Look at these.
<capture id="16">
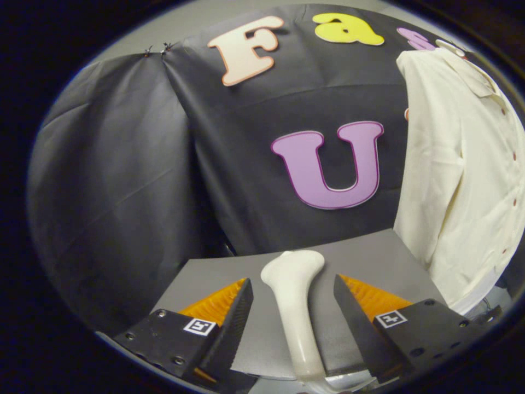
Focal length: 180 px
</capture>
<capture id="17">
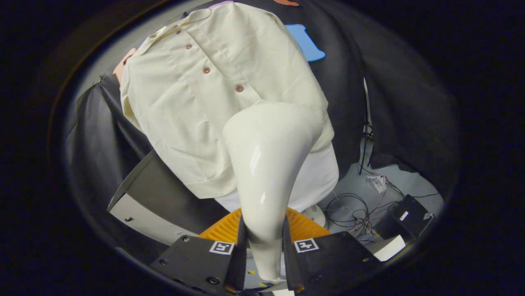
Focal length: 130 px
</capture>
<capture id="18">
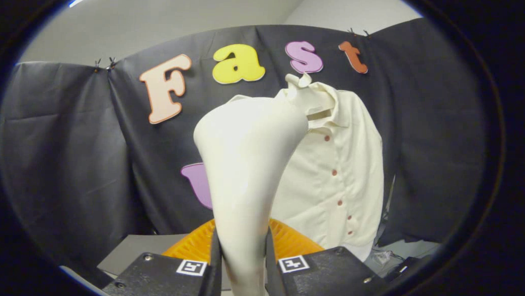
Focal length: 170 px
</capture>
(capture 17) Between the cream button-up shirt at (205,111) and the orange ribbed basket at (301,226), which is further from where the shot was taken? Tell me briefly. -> The cream button-up shirt.
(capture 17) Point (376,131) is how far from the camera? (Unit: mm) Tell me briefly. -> Around 721 millimeters.
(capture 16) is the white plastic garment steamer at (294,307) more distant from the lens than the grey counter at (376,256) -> No.
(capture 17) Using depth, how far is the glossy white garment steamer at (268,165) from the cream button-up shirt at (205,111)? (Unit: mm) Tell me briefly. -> Roughly 177 millimeters.
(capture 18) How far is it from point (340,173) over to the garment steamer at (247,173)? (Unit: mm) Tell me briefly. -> Looks like 334 millimeters.
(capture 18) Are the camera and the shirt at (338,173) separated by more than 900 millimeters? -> No.
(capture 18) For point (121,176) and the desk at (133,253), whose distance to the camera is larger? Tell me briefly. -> That's point (121,176).
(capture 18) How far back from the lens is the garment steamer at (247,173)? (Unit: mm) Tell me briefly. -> It's about 98 millimeters away.
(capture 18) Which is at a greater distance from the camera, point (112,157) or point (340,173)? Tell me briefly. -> Farther: point (112,157)
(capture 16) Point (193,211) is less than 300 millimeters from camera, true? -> No.
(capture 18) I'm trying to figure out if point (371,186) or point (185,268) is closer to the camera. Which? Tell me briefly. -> Point (185,268) is nearer.
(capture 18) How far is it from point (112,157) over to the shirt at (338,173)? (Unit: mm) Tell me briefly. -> Approximately 819 millimeters.
